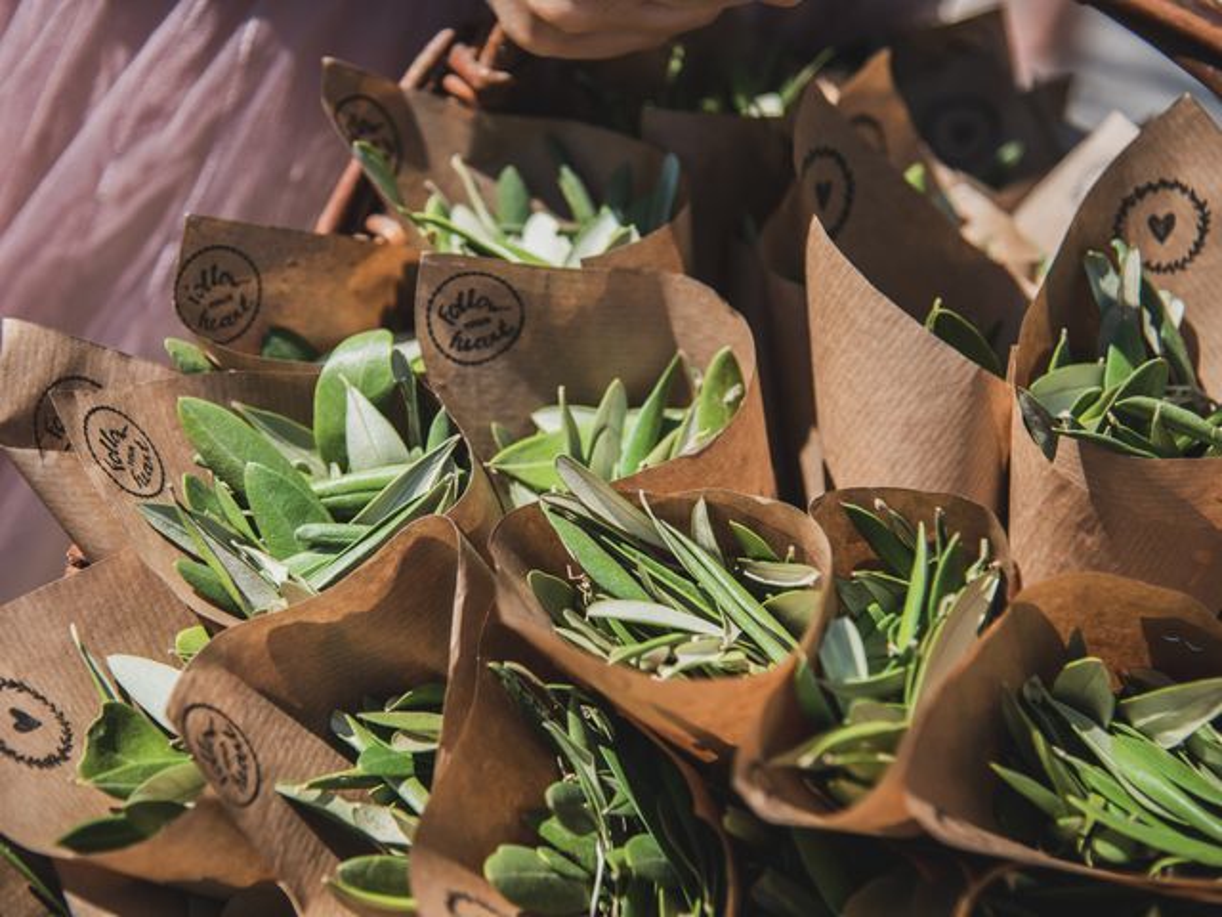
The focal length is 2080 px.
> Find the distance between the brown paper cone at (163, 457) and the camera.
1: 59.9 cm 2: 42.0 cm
1
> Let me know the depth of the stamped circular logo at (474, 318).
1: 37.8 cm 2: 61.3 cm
2
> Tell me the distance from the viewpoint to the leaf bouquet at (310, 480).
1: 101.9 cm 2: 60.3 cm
2
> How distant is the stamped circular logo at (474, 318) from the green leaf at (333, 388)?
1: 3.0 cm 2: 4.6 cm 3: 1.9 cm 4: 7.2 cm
2
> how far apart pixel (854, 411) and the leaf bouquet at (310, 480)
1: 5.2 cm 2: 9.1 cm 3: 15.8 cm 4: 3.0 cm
3
